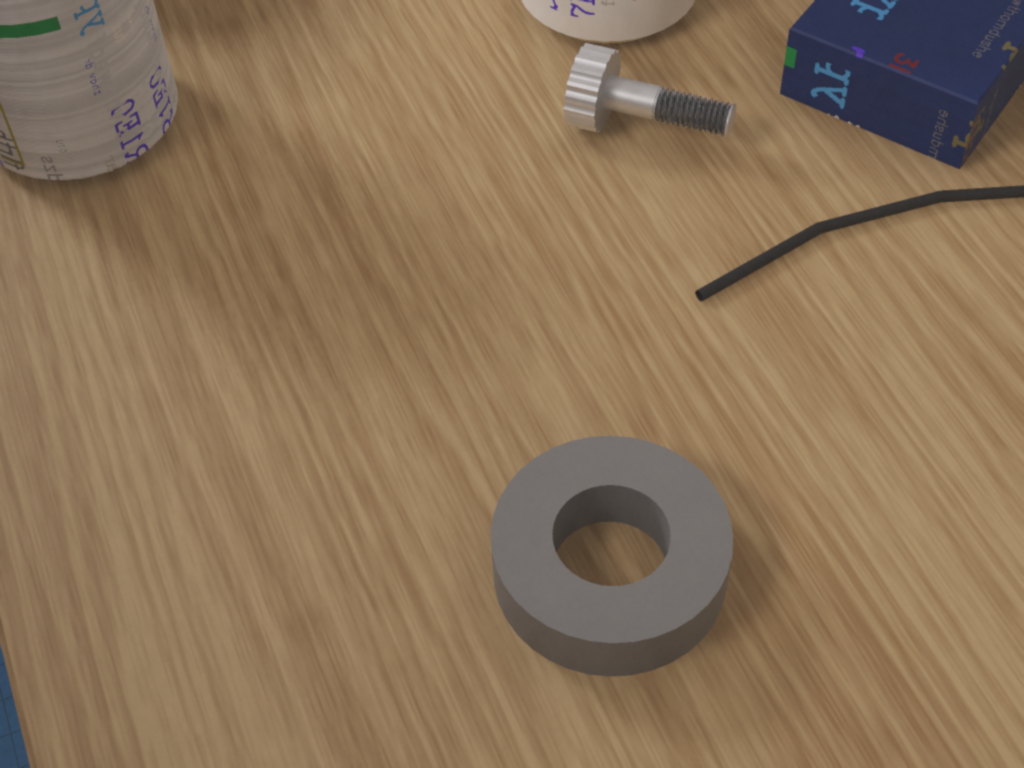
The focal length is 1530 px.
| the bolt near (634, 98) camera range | 51.9 cm |
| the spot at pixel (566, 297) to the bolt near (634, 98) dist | 7.9 cm |
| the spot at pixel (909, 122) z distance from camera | 51.8 cm |
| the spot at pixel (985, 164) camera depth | 52.1 cm |
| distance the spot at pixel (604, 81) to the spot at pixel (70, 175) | 18.4 cm |
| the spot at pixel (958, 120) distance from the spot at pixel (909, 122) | 1.8 cm |
